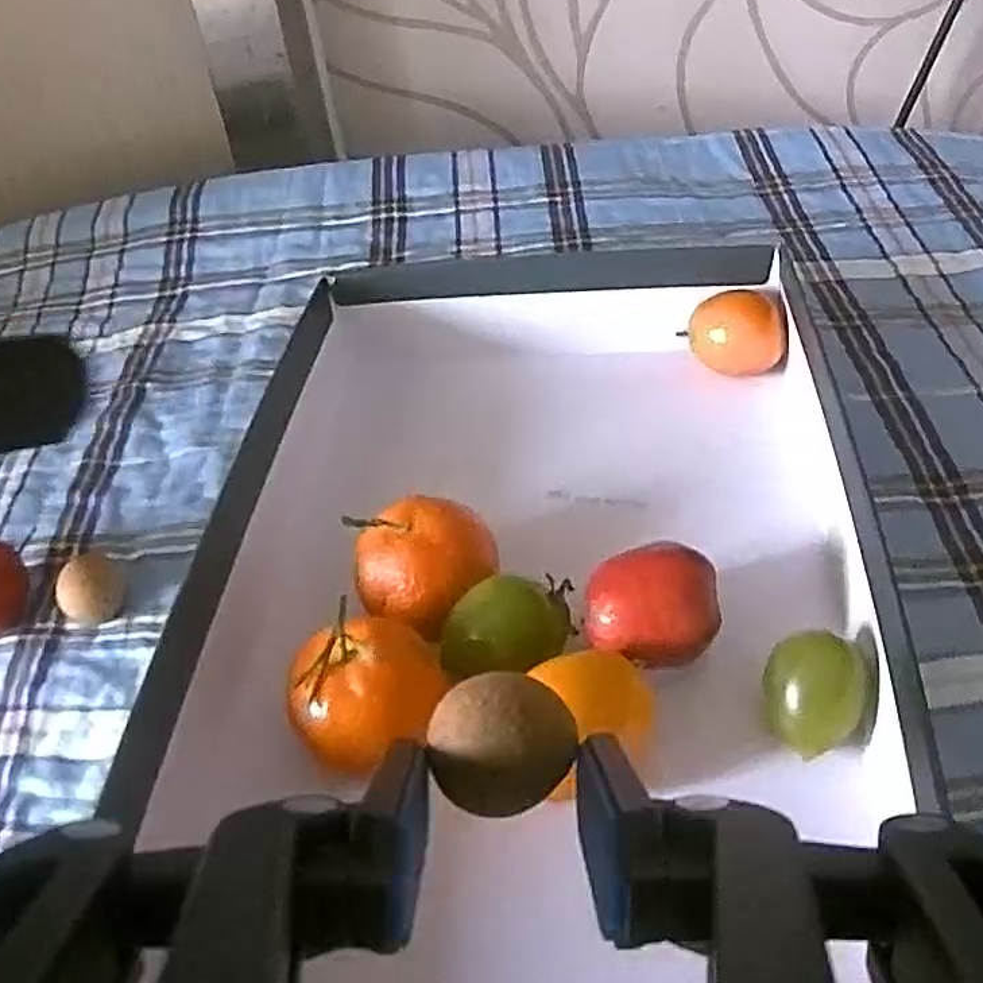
**Question:** Getting the white tray @ (572, 415) to the oval orange fruit @ (736, 331) means moving it which way on screen, right or left?
**Answer:** right

**Question:** I'm curious, is the red apple @ (654, 598) wider than 6cm? (yes/no)
**Answer:** no

**Question:** The red apple @ (654, 598) remains still. In the picture, must the white tray @ (572, 415) travel down or up to get to it?
**Answer:** down

**Question:** Up or down: where is the oval orange fruit @ (736, 331) in the image relative to the red apple @ (654, 598)?
**Answer:** up

**Question:** Does the red apple @ (654, 598) need to be pushed right or left to be horizontally centred in the photo?
**Answer:** left

